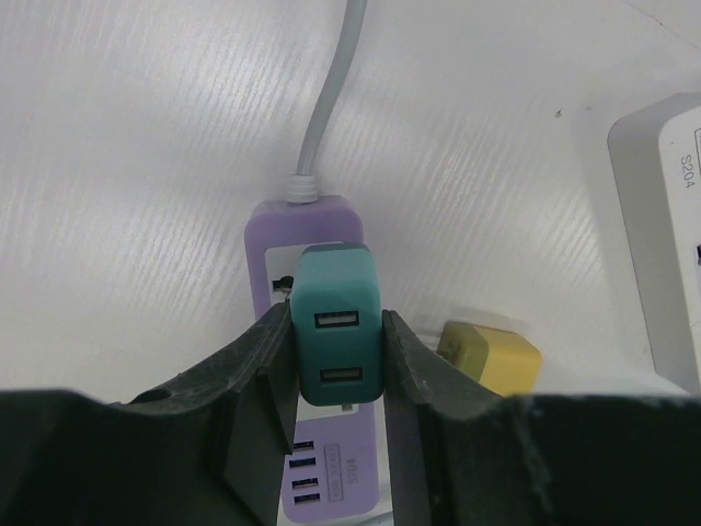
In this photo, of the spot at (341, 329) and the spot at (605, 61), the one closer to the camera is the spot at (341, 329).
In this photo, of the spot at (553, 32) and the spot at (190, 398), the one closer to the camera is the spot at (190, 398).
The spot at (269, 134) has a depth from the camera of 0.19 meters.
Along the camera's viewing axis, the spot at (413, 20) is 0.18 meters out.
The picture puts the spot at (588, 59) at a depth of 0.20 meters.
